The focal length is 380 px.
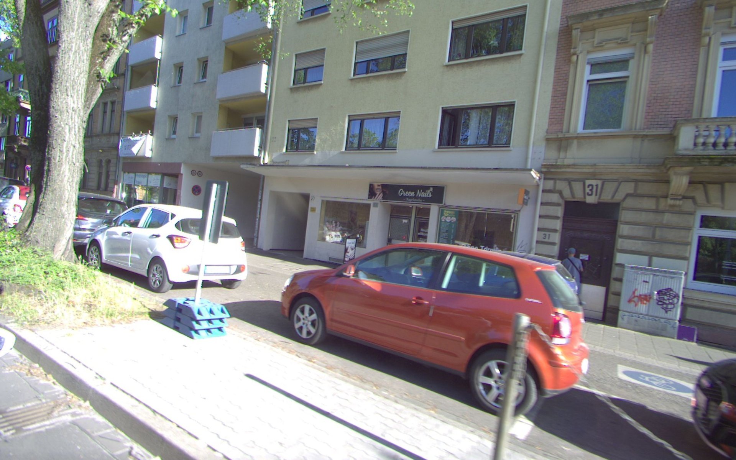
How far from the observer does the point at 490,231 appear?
54.3 ft

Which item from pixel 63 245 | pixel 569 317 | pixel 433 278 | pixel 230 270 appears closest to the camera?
pixel 569 317

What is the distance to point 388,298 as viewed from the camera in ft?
13.7

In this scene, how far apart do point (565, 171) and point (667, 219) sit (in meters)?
2.56

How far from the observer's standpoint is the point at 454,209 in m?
12.1

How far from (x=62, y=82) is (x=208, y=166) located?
16125 mm

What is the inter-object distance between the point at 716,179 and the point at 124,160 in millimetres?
28393

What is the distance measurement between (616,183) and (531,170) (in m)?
2.11

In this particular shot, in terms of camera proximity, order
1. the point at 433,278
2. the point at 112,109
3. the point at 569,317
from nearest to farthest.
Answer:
1. the point at 569,317
2. the point at 433,278
3. the point at 112,109

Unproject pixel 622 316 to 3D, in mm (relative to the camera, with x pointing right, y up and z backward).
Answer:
(6185, -1792, -9247)

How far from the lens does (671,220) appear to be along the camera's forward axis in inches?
358

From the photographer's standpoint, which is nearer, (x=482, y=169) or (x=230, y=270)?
(x=230, y=270)

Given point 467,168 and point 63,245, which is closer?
point 63,245

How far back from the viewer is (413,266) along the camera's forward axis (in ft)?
18.5

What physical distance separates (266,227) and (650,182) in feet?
45.5

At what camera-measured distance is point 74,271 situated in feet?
18.9

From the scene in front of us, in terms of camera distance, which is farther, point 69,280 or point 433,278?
point 69,280

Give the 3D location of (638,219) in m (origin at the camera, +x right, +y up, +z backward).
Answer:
(6.71, 0.51, -9.43)

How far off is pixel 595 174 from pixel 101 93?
1110 centimetres

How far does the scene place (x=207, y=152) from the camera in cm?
1933

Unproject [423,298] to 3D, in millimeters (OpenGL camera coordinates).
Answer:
(571, -589, -3992)

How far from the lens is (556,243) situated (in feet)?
34.3

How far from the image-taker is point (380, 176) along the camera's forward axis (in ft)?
42.6
